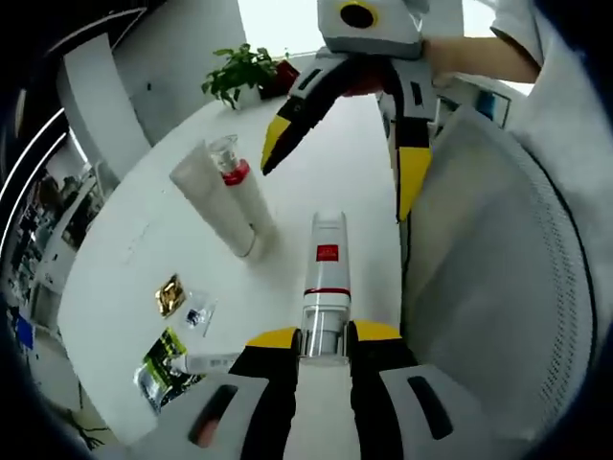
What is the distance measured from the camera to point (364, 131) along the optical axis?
0.493 meters

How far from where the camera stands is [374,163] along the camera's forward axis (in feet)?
1.313

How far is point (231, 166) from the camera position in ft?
0.712

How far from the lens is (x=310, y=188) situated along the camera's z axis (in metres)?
0.378

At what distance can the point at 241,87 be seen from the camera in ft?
2.374

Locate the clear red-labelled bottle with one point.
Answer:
(326, 278)

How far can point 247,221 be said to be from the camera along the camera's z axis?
26.7cm

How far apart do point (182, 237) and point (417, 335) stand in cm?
43.9

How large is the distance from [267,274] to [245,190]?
0.122 meters

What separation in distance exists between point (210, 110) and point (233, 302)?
4.052 ft

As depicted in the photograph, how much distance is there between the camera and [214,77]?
66.2cm

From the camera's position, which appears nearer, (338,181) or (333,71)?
(333,71)

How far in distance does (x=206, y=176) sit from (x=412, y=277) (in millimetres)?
285

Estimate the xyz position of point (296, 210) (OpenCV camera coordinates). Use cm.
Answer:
(-2.4, -3.3, 34.9)

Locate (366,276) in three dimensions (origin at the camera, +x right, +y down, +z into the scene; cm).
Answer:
(7.5, 6.2, 25.9)

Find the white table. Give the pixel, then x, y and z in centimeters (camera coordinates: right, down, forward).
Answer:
[317,144], at (1.8, -21.5, 47.9)

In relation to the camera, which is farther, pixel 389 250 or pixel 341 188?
pixel 341 188

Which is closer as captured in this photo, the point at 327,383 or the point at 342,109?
the point at 327,383

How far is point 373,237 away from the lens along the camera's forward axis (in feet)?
0.965
